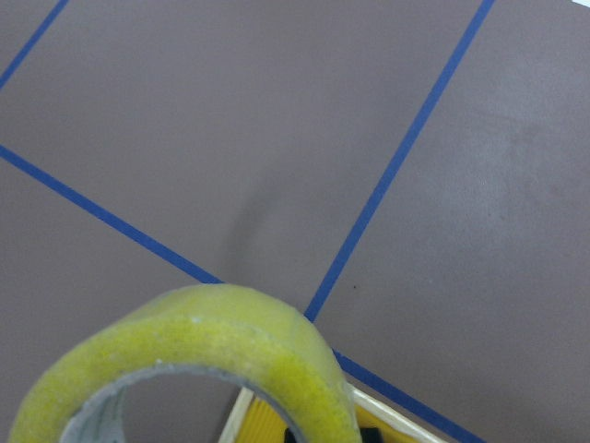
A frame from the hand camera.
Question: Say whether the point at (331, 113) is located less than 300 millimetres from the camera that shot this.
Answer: No

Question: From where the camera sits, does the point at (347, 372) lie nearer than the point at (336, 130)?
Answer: Yes

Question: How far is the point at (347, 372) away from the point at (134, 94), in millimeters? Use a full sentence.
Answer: The distance separating the point at (347, 372) and the point at (134, 94) is roughly 329 millimetres.

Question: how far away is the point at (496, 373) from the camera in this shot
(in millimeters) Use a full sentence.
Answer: The distance between the lens and the point at (496, 373) is 328 millimetres.

